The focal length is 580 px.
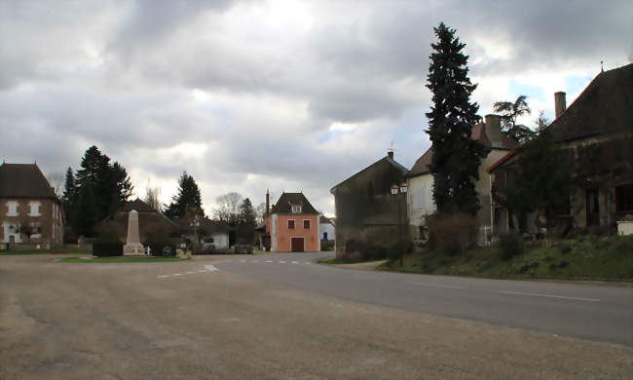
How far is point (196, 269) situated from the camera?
29703 millimetres

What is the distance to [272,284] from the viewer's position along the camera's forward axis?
18875 millimetres

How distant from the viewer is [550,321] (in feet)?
31.7

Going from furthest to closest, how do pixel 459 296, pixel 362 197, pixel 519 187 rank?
pixel 362 197 > pixel 519 187 > pixel 459 296

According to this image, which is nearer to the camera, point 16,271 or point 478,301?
point 478,301

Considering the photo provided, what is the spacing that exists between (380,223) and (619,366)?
148 feet

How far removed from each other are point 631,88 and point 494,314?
23772 mm

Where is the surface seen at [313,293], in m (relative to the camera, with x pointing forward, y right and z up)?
(15.27, -0.09, -2.74)

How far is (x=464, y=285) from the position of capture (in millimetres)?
17359

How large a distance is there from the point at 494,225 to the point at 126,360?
34.0 m

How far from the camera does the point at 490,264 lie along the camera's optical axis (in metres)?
24.7

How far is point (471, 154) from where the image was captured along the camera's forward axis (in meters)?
34.2

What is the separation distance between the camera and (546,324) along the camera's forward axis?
9.30 metres

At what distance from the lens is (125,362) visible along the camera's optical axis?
7078 millimetres

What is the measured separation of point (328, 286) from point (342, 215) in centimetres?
3417

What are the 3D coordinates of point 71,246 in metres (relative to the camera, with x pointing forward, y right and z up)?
(72.00, -30.53, -6.98)

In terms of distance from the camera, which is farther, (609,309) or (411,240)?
(411,240)

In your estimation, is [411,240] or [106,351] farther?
[411,240]

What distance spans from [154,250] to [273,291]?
39.2m

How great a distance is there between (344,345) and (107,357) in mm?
3111

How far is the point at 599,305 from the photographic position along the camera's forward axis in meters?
11.5

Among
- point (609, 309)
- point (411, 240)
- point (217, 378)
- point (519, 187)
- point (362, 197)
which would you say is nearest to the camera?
point (217, 378)

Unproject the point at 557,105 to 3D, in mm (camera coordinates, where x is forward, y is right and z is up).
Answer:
(40156, 16759, 5857)
